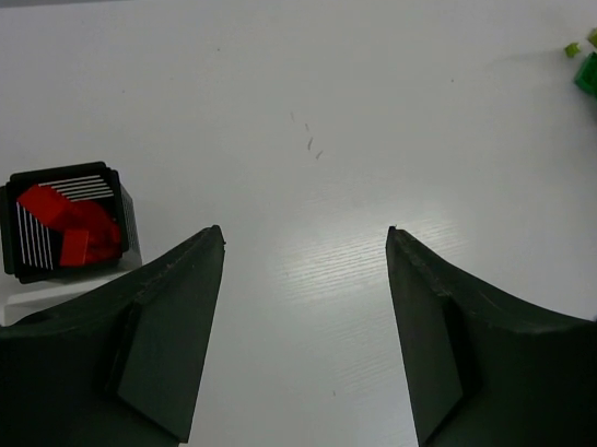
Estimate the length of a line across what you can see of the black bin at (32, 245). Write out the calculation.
Physical span ≈ 8.7 cm
Opposite edges: (59, 167), (74, 276)
Span in the image = √((74 − 59)² + (276 − 167)²) = 110 px
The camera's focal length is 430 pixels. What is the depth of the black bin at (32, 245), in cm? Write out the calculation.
Depth = focal length × physical span / span in the image = 430 × 8.7 / 110 = 34.0 cm
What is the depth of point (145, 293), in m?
0.09
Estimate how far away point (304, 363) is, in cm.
44.2
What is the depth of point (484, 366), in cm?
6.2
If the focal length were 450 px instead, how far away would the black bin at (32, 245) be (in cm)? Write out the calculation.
Depth = focal length × physical span / span in the image = 450 × 8.7 / 110 = 35.6 cm
